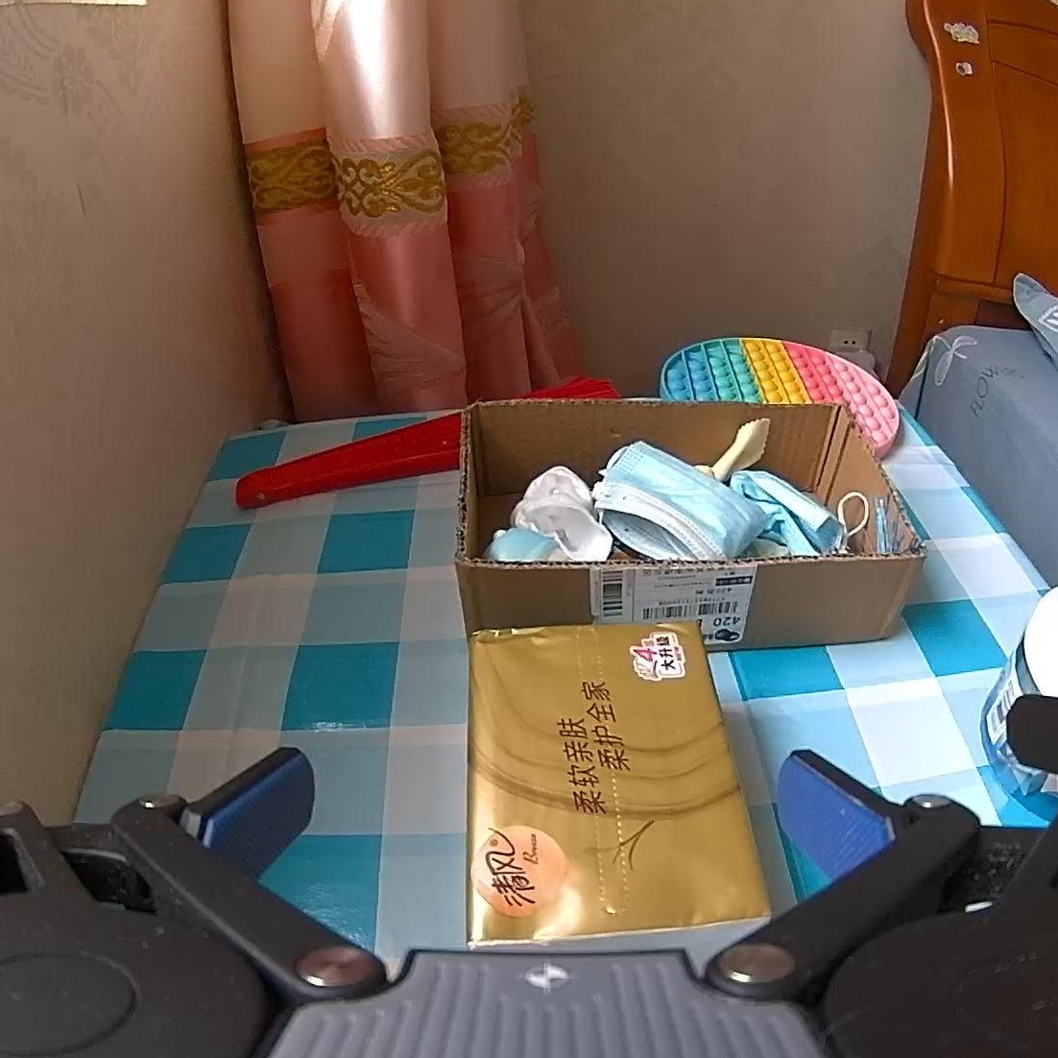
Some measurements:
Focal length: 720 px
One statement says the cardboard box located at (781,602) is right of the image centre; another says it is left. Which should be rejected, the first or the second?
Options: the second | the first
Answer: the second
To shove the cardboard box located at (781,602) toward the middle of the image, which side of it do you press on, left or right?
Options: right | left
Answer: right
